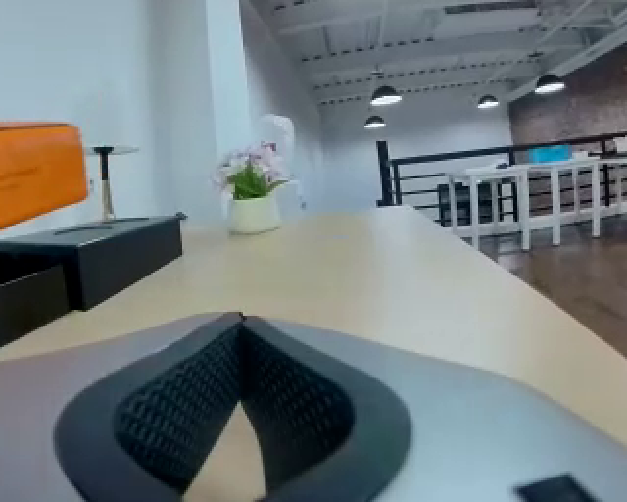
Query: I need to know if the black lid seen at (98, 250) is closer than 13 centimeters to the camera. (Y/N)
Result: N
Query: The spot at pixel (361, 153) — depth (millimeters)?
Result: About 3991 millimeters
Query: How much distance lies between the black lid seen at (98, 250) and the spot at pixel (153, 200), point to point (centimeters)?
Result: About 97.5 centimeters
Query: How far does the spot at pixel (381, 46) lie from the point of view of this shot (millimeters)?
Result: About 3126 millimeters
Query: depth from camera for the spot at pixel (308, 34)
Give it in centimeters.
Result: About 278.9 centimeters
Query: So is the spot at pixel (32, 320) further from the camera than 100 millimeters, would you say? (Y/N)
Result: Y
